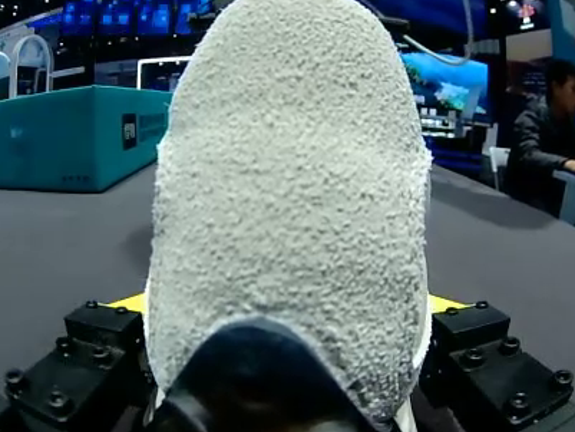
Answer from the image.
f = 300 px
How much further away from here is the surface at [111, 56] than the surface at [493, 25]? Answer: 0.80m
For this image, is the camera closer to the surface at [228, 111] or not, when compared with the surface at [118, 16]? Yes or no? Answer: Yes
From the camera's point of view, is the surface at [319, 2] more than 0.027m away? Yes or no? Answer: Yes
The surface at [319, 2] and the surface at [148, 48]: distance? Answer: 5.57m
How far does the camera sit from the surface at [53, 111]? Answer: 0.30m
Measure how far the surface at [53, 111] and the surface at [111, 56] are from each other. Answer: 5.36m
